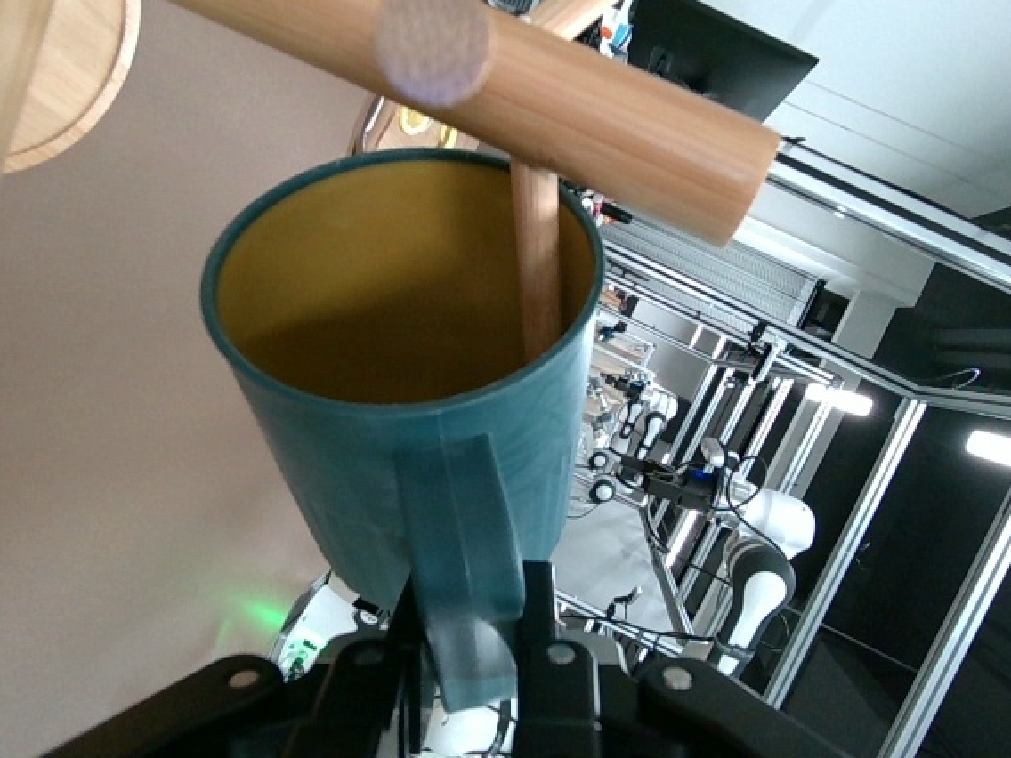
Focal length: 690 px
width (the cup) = 2.6 inches.
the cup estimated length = 4.2 inches.
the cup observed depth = 7.0 inches.
